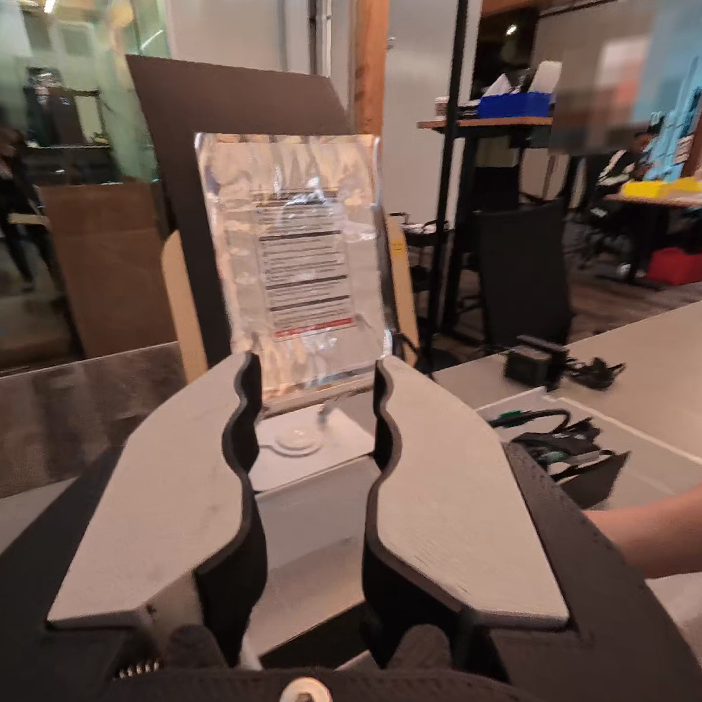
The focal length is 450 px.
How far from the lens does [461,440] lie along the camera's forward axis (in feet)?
0.309

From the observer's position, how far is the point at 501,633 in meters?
0.059

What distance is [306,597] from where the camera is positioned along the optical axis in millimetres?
454

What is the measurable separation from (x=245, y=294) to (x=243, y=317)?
2.8cm

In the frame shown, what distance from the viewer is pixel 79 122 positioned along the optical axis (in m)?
4.724

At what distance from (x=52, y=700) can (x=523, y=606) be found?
2.42 inches

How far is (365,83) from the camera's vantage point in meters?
3.022

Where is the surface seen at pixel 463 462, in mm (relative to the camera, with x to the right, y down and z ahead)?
(22, 22, 88)

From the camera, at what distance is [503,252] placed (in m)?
1.248

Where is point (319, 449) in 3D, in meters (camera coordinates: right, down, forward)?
(-0.050, 0.157, 0.692)

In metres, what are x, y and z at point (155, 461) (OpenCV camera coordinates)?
(-0.038, 0.022, 0.085)

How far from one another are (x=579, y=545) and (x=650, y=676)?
0.020 meters

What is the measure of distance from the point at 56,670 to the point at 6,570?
0.066 ft

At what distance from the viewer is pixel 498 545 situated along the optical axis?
71mm

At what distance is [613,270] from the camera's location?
485.2 centimetres

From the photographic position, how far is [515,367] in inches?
37.22
